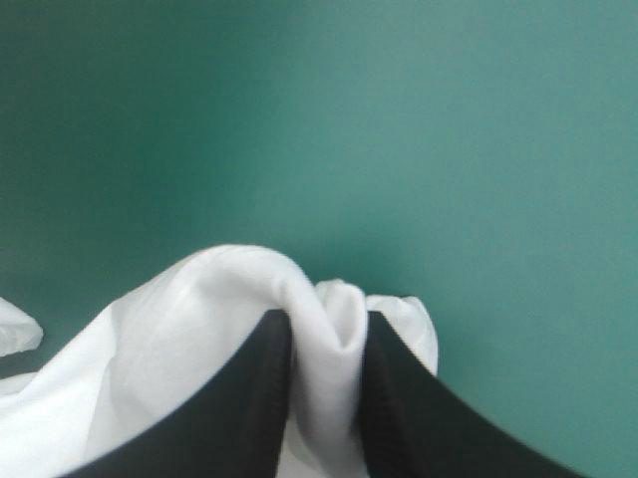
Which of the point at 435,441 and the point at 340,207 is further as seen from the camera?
the point at 340,207

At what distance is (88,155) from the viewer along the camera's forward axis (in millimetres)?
216

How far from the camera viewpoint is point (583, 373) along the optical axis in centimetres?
19.1

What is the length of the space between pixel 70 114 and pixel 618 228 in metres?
0.233

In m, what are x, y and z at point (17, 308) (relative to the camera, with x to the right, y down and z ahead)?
(-0.129, 0.040, 0.214)

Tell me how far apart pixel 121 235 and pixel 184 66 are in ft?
0.257

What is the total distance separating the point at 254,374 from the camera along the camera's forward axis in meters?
0.087

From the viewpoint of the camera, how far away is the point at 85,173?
21.6cm

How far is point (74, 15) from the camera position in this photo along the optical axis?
0.219m

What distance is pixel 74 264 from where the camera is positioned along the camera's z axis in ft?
0.700

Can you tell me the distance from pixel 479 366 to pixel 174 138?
0.157m

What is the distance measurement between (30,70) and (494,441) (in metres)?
0.236

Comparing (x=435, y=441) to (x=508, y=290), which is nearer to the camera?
(x=435, y=441)

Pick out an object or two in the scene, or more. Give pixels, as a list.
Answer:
- T-shirt (249, 298)

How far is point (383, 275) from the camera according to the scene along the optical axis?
20.1 centimetres

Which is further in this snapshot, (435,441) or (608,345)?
(608,345)

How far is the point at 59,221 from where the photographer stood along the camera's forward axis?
21.5 centimetres

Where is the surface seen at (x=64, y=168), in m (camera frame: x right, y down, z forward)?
(-0.111, -0.021, 0.217)
